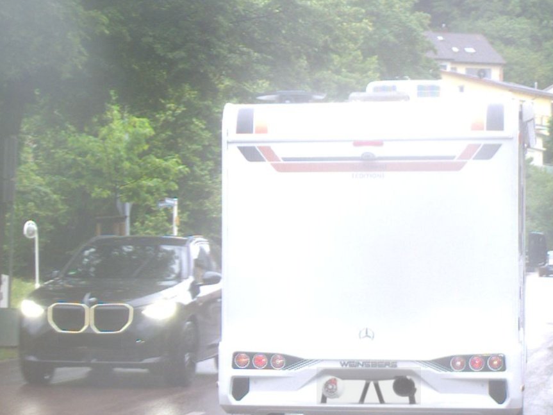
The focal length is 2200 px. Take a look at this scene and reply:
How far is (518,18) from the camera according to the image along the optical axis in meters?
15.8

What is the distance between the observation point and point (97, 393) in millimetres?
22931

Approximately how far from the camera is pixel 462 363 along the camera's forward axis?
15.7m

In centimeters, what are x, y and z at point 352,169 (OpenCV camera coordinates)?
(55, -27, 1594)

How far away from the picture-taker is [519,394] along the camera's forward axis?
1576 cm

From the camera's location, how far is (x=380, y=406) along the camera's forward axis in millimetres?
15771

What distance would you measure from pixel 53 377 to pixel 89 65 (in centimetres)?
526

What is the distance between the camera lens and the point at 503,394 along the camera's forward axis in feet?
51.6

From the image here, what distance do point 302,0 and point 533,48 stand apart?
17304 mm

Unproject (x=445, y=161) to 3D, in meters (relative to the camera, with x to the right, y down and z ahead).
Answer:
(1.21, -0.33, 15.85)

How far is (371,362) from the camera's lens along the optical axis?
15.8 meters

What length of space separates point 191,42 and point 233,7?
792 millimetres

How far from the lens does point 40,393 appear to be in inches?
878

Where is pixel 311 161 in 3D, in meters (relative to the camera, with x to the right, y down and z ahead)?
(0.25, -0.33, 15.94)

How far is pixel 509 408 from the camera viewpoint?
15708 mm

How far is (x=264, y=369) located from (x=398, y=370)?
97 centimetres
